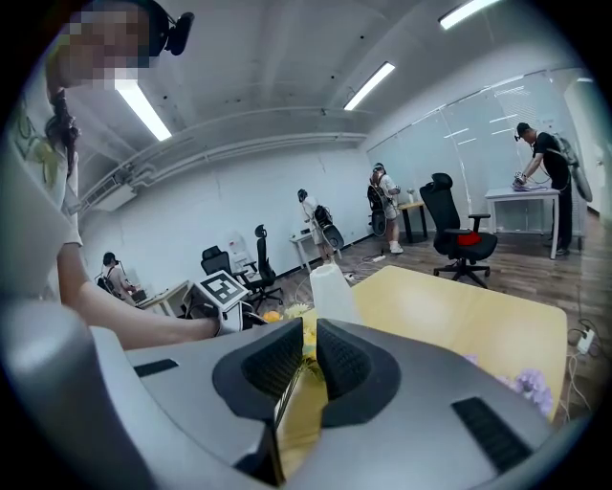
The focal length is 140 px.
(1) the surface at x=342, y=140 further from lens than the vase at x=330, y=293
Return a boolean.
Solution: True
